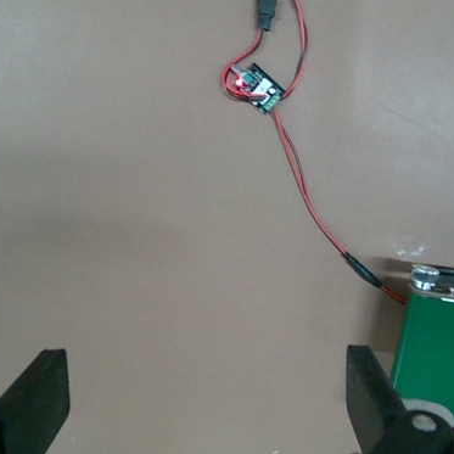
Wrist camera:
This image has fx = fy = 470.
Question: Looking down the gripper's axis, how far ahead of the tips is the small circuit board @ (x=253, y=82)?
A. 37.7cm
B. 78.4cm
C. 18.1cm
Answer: A

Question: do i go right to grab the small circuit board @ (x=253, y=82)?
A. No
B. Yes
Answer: B

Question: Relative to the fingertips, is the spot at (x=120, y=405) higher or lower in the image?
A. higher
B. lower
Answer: B

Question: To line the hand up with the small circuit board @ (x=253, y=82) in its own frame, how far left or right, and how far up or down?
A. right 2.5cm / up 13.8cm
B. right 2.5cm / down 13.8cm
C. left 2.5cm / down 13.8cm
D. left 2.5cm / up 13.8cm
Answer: A

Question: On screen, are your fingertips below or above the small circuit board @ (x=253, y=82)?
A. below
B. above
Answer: A

